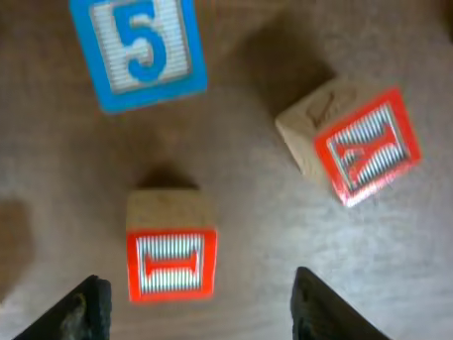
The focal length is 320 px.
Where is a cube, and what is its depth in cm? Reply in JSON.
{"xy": [346, 132], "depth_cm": 9.8}
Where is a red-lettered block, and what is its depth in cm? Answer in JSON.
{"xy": [172, 234], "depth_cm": 10.5}
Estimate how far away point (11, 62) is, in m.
0.108
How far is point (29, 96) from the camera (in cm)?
11.2
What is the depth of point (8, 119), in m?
0.114
